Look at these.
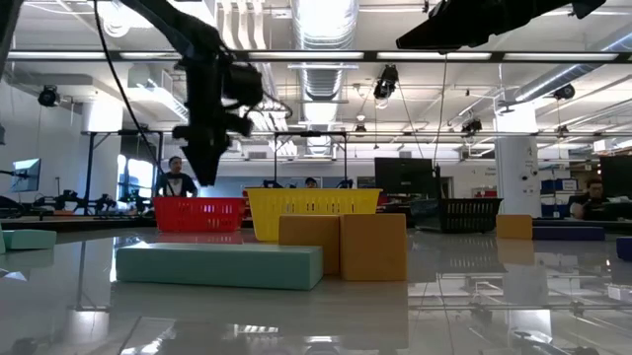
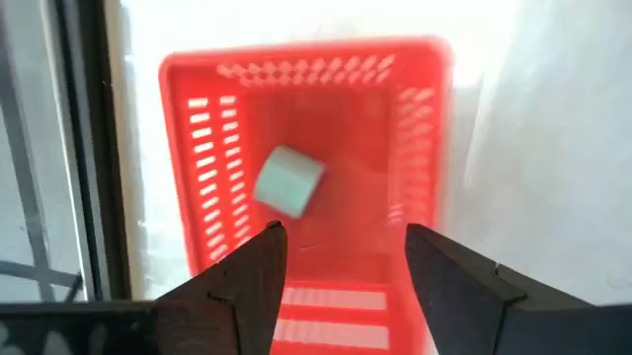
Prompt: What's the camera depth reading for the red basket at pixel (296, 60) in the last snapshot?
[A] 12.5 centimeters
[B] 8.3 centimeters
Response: [A]

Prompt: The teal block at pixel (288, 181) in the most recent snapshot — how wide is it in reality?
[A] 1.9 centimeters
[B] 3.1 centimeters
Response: [B]

